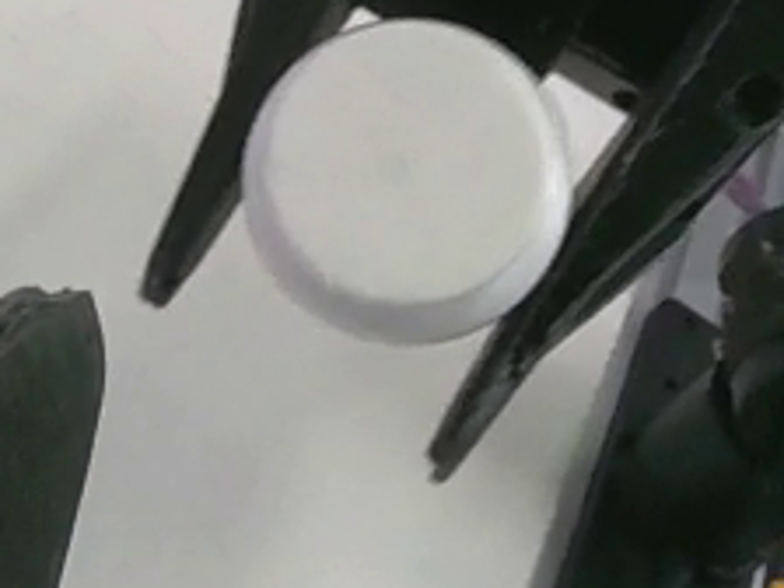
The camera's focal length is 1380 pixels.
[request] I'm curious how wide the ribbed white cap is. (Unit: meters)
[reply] I'd put it at 0.046 m.
